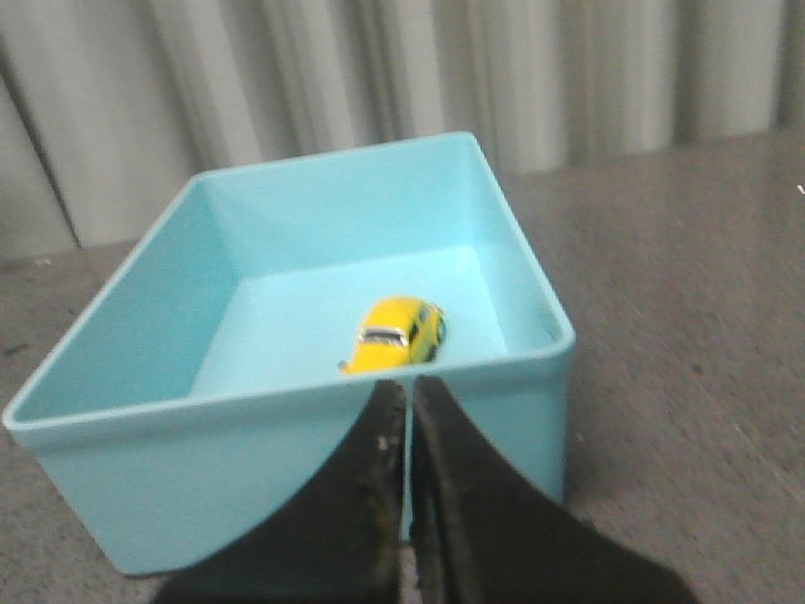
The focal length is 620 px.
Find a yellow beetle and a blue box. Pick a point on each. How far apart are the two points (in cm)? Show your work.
Yellow beetle: pixel (400, 332), depth ≈ 39.6 cm
Blue box: pixel (253, 313), depth ≈ 51.6 cm
Offset in the image plane ≈ 12.3 cm
Depth offset = 51.6 - 39.6 = 12.0 cm
Straight-line distance = sqrt(offset in the image plane^2 + depth offset^2) = sqrt(12.3^2 + 12.0^2) = 17.2 cm
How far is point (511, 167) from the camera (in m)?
0.751
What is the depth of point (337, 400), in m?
0.256
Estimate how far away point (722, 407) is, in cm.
35.8
